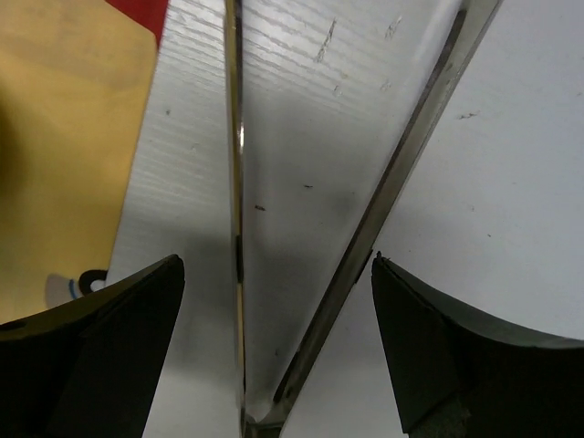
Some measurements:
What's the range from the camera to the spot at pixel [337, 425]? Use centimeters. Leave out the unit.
19.6
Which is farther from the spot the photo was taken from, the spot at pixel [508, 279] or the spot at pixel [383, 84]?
spot at pixel [508, 279]
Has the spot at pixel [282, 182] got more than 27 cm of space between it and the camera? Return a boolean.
false
